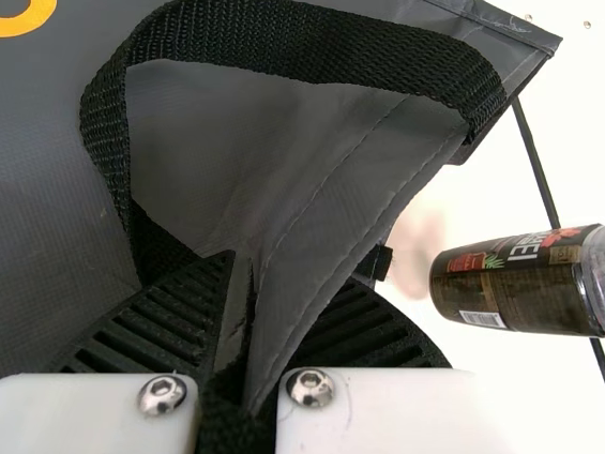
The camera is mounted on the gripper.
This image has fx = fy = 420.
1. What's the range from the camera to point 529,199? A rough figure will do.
19 inches.
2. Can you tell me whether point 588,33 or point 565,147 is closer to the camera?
Point 565,147.
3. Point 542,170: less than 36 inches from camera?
Yes.
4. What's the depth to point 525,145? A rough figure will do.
20 inches.
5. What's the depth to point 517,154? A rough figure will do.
19 inches.
